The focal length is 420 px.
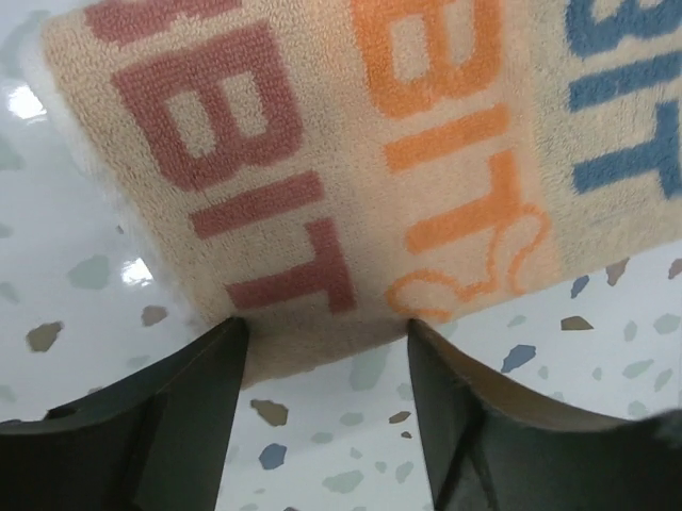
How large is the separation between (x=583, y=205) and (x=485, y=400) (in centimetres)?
10.8

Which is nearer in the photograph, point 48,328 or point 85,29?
point 85,29

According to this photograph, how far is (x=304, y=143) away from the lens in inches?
5.03

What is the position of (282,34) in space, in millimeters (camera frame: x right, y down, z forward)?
(-18, -63, 116)

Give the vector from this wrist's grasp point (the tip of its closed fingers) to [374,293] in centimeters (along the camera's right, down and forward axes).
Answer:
(1.8, -1.2, 0.6)

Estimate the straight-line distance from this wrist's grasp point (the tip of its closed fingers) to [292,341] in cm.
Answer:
1.9

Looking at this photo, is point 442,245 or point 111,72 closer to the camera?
point 111,72

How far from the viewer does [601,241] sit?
0.535 feet

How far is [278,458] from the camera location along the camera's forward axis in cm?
18.8

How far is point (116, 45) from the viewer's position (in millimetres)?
113

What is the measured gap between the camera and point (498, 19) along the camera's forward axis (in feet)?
0.40

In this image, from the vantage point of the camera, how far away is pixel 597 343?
197 mm

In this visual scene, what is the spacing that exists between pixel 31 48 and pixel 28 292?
7.8 cm

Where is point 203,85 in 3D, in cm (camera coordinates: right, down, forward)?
(-4.2, -5.0, 11.9)

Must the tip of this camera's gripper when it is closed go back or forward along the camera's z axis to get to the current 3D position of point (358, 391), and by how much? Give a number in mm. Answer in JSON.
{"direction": "forward", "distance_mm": 34}

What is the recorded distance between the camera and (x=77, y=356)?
15.3cm

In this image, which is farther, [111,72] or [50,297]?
[50,297]

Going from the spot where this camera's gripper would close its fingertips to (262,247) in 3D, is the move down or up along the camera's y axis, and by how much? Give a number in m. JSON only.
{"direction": "up", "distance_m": 0.028}

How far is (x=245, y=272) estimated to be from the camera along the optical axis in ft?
0.47

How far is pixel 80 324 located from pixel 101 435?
104mm

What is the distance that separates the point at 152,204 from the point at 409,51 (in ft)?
0.30

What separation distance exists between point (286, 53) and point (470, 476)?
116 mm

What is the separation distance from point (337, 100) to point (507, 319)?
0.391 ft

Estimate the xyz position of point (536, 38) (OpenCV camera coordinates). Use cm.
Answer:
(5.8, -6.8, 12.7)

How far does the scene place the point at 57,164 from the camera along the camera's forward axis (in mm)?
128
